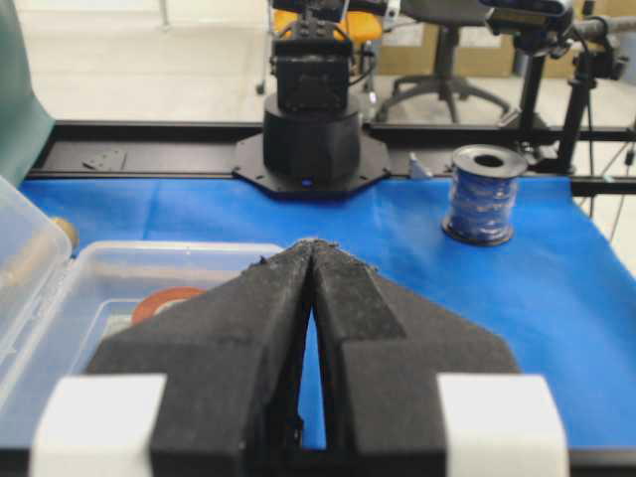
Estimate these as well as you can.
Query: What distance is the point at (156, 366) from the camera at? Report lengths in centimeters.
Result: approximately 8.9 centimeters
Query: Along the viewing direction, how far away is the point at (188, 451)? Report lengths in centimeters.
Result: approximately 7.4 centimeters
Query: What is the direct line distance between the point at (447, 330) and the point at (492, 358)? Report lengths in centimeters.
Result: approximately 1.0 centimeters
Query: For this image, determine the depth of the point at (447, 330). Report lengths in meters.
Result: approximately 0.098 meters
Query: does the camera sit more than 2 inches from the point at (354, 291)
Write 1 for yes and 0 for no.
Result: 1
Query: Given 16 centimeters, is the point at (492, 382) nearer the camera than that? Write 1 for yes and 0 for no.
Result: 1
